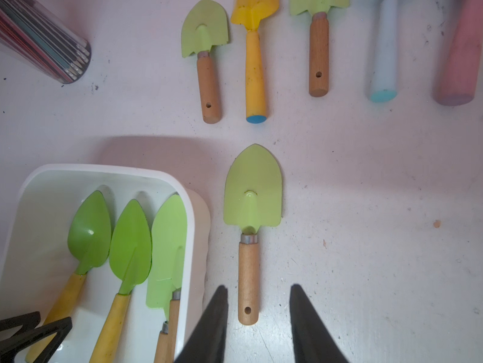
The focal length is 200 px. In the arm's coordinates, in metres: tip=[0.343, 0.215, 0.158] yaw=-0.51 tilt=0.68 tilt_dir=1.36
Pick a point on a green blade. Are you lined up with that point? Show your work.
Green blade: pixel (252, 206)
Going straight down, the gripper lands at: (288, 252)
Error right in the picture ≈ -0.039 m
Error up in the picture ≈ 0.048 m
Picture right, in the arm's axes = (cos(yaw), sin(yaw)) = (cos(-0.51), sin(-0.51)) = (0.873, -0.488)
Picture up, in the arm's axes = (-sin(yaw), cos(yaw)) = (0.488, 0.873)
Move = error right × picture right + error up × picture up = -0.039 × (0.873, -0.488) + 0.048 × (0.488, 0.873) = (-0.011, 0.061) m
Goal = tip + move = (0.343, 0.215) + (-0.011, 0.061) = (0.332, 0.276) m
Length of the move = √((-0.011)² + 0.061²) = 0.062 m
Lined up (within 0.02 m)? 0.062 ≥ 0.02, so no
